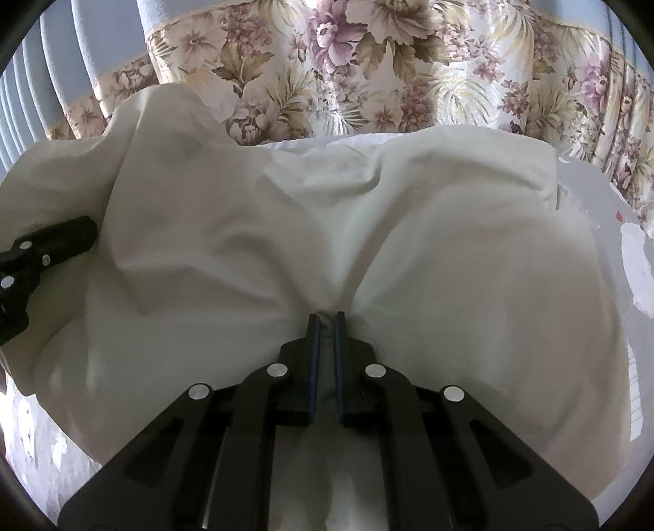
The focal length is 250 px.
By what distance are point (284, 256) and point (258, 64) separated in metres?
0.391

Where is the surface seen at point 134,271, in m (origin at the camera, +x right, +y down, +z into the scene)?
(-0.098, 0.005, 0.101)

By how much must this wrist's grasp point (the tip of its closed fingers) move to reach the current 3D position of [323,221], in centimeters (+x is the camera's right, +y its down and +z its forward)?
(-0.3, -5.8, 0.9)

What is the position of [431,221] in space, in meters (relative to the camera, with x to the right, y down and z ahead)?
(0.054, -0.020, 0.121)

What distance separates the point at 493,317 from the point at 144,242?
0.173m

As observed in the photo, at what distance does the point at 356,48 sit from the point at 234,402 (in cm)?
39.1

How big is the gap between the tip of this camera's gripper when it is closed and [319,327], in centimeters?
1.9

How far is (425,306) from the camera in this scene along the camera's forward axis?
4.13 inches

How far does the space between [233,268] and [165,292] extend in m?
0.039

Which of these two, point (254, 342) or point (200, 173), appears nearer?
point (254, 342)

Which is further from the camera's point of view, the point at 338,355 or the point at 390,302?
the point at 390,302

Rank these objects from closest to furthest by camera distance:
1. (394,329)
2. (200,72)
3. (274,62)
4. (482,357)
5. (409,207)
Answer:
(482,357)
(394,329)
(409,207)
(200,72)
(274,62)

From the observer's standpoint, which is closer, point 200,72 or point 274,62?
point 200,72

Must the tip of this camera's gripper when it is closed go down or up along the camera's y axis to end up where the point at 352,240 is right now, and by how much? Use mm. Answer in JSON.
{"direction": "up", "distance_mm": 47}

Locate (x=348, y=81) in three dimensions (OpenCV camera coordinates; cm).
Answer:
(3.1, -26.0, 29.5)

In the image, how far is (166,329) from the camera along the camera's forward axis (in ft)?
0.334

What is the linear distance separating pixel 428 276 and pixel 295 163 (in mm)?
104

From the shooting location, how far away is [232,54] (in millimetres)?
276

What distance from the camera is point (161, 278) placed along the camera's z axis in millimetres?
108

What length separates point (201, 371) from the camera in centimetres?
9.4

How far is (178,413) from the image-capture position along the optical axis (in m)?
0.057

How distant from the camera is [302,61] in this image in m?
0.315

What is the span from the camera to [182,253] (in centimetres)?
11.7

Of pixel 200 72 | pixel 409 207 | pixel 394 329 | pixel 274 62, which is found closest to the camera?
pixel 394 329

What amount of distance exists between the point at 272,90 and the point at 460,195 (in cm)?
39.8

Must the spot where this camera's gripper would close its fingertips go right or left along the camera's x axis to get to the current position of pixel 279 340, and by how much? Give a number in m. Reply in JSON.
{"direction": "left", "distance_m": 0.024}

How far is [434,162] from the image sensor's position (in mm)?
136
